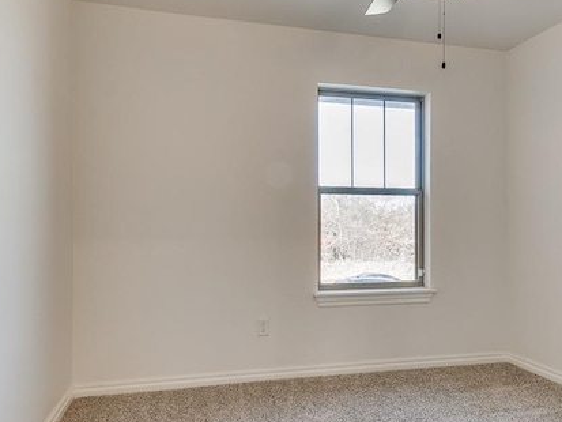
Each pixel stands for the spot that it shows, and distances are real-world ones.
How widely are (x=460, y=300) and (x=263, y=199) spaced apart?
1715mm

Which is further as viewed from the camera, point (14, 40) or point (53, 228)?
point (53, 228)

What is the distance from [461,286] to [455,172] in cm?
89

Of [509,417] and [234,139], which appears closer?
[509,417]

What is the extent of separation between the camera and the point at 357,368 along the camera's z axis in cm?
312

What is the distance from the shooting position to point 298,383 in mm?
2923

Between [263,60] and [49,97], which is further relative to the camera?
[263,60]

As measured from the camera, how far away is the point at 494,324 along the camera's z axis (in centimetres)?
332

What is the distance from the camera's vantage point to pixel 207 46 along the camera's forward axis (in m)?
3.02

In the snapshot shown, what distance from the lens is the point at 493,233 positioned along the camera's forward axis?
334 cm

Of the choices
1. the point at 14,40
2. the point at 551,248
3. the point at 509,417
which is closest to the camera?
the point at 14,40

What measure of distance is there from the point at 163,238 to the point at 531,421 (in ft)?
7.96

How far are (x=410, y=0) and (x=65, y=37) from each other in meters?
2.08

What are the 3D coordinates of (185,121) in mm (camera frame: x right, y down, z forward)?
(-623, -590, 2979)

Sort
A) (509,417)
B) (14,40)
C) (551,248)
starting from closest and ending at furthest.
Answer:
(14,40) < (509,417) < (551,248)

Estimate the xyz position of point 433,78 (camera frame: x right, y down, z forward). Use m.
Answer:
(1.18, -1.02, 3.30)

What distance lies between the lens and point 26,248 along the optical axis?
2038 millimetres

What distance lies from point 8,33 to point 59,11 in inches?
33.3

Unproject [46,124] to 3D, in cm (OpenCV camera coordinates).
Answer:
(-119, -44, 234)

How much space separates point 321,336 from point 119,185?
1.71 metres

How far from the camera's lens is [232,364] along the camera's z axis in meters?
2.98

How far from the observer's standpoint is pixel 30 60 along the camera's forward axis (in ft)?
6.93

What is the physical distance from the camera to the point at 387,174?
10.9 ft
